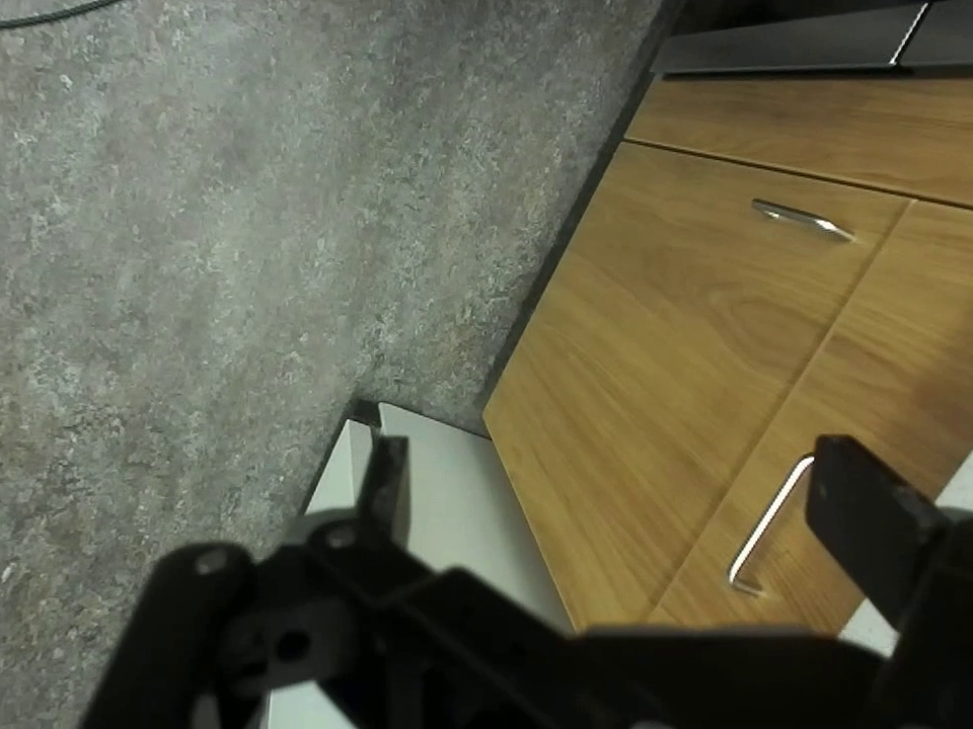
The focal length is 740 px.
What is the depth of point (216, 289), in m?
1.179
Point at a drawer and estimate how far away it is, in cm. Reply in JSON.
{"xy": [699, 287], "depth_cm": 72.0}
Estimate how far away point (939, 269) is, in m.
0.467
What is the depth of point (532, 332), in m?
1.107
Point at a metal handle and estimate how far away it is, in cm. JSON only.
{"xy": [776, 211], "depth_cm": 60.1}
